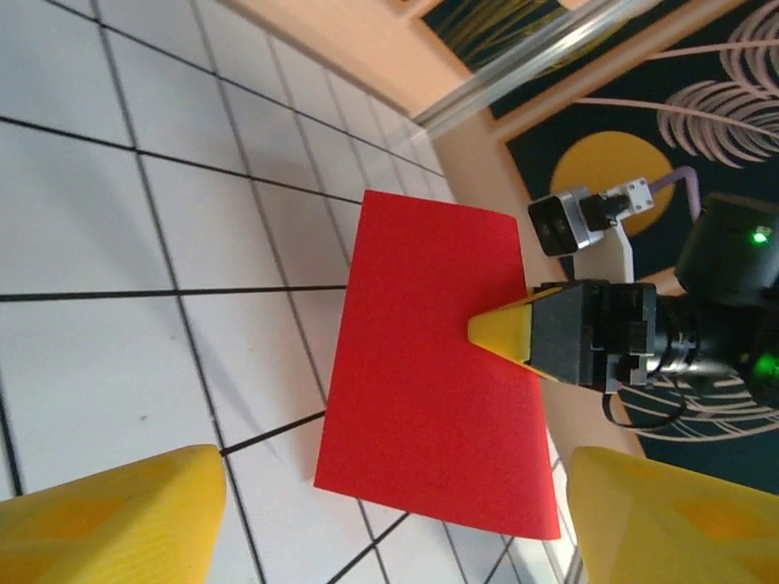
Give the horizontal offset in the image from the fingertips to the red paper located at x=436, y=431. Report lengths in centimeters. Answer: right: 2.6
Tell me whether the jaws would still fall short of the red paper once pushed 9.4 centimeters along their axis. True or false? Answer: True.
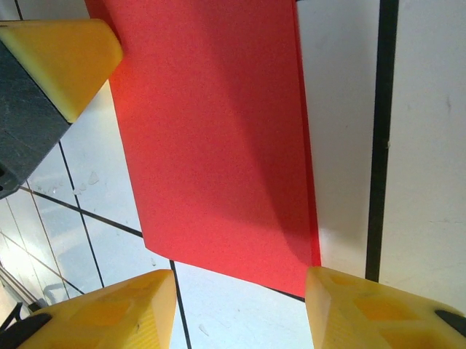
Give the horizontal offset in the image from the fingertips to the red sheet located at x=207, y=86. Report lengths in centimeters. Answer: left: 1.1
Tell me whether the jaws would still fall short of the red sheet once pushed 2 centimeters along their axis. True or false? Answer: True.
